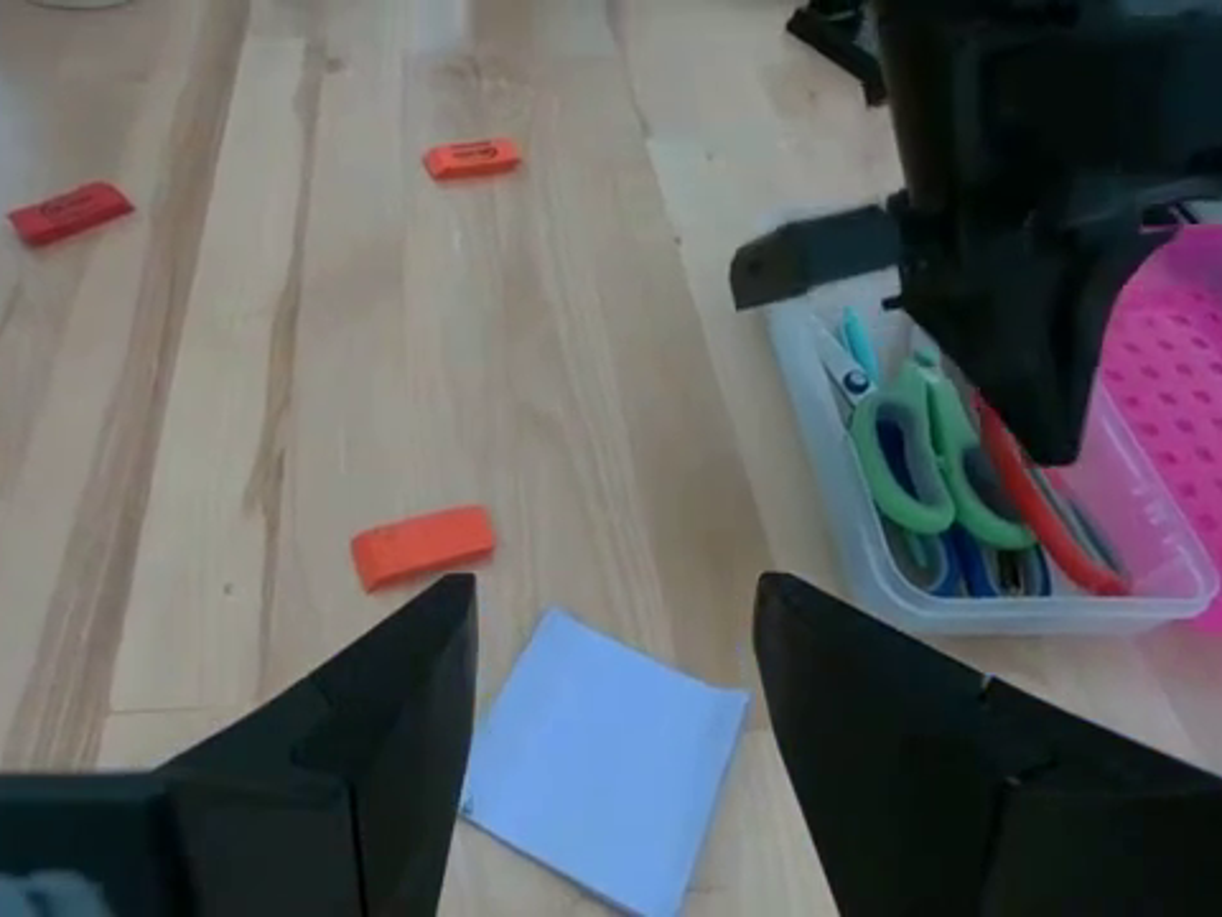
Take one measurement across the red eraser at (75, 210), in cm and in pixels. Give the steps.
Real size ≈ 4.7 cm
Edge pixels: (19, 231), (122, 194)
Apparent size = √((122 − 19)² + (231 − 194)²) = 109 px
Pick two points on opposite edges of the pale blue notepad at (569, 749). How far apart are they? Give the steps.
Real size ≈ 7.5 cm
Edge pixels: (490, 713), (710, 813)
Apparent size = √((710 − 490)² + (813 − 713)²) = 242 px
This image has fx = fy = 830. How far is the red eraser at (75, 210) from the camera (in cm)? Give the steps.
Depth = focal length × real size ÷ apparent size = 830 × 4.7 ÷ 109 = 35.8 cm
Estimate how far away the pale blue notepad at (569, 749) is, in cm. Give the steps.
Depth = focal length × real size ÷ apparent size = 830 × 7.5 ÷ 242 = 25.7 cm
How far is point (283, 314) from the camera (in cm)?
36.2
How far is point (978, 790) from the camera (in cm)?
6.1
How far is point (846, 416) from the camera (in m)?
0.354
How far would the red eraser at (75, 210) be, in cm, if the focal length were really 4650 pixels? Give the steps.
Depth = focal length × real size ÷ apparent size = 4650 × 4.7 ÷ 109 = 200.5 cm
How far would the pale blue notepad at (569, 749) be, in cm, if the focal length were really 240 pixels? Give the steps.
Depth = focal length × real size ÷ apparent size = 240 × 7.5 ÷ 242 = 7.4 cm
